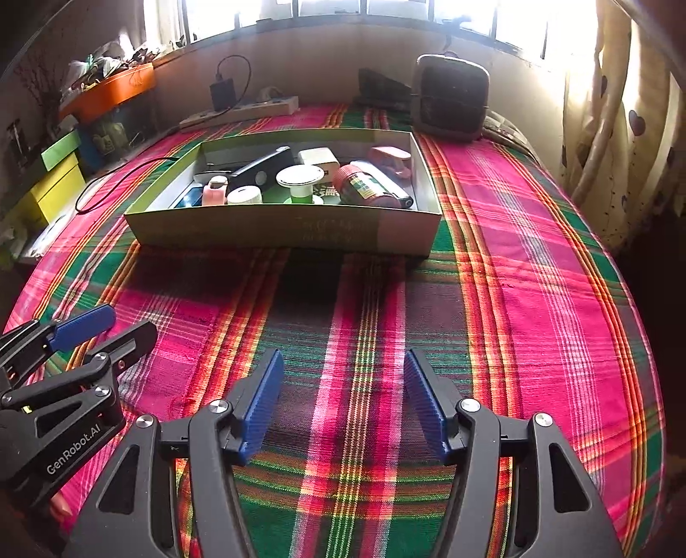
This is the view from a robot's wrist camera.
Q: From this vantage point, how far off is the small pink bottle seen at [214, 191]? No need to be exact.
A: 7 inches
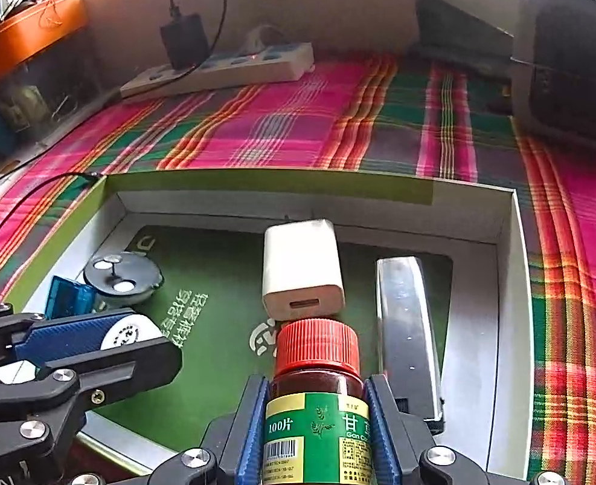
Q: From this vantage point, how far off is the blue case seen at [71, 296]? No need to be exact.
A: 6 inches
